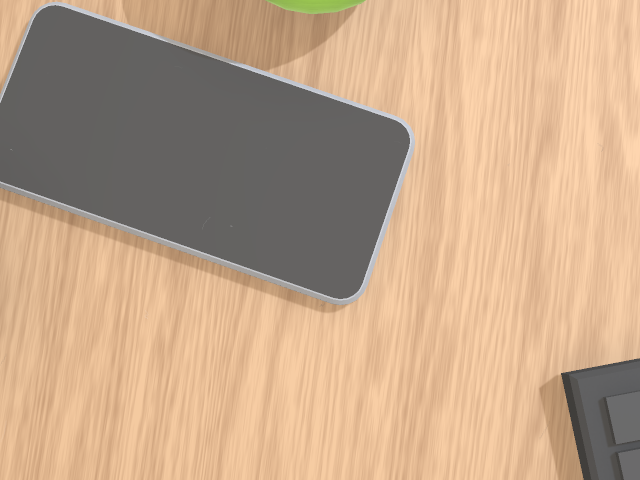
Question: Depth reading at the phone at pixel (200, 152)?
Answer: 0.311 metres

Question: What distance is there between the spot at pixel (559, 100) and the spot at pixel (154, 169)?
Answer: 0.153 metres

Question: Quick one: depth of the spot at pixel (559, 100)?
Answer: 0.322 metres

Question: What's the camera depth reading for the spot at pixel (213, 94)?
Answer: 0.314 metres

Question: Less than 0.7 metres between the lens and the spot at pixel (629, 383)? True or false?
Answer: true

